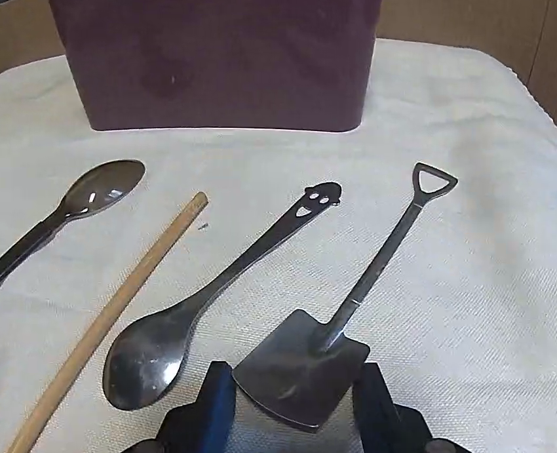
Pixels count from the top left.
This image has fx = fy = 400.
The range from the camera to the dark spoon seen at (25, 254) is 0.15 m.
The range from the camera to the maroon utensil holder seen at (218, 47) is 0.18 m.
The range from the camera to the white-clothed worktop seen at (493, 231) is 0.15 m.
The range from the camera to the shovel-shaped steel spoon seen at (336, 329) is 0.13 m.
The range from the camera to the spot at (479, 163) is 0.18 m.
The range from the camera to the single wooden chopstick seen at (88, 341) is 0.12 m.
